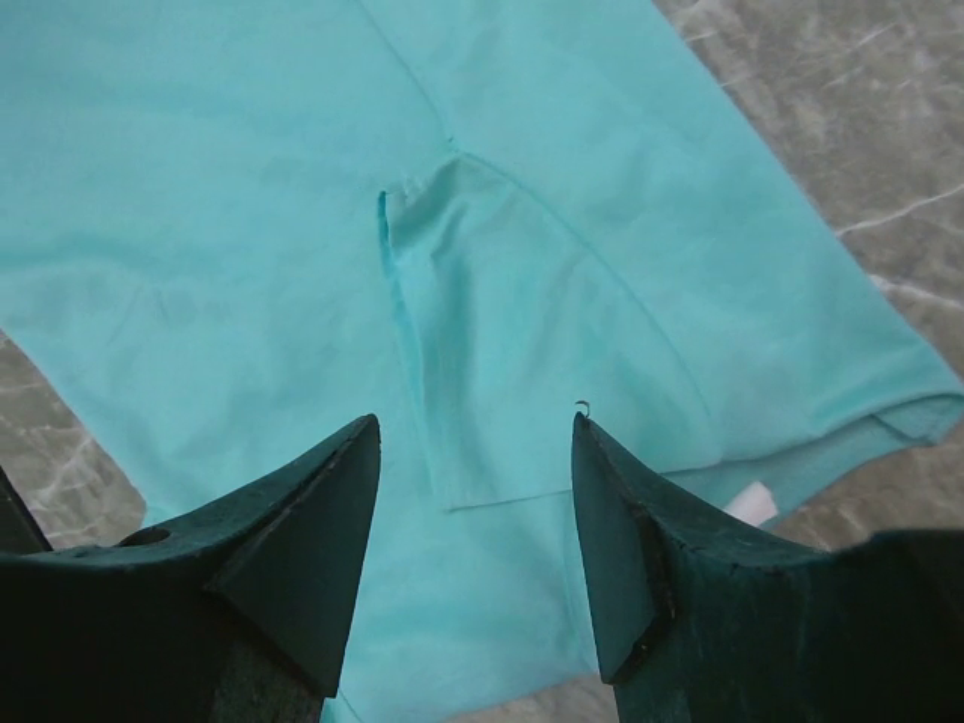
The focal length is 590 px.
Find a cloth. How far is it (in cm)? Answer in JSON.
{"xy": [457, 219], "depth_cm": 28.1}
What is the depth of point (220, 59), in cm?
29.0
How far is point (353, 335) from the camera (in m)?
0.294
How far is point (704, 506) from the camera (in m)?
0.091
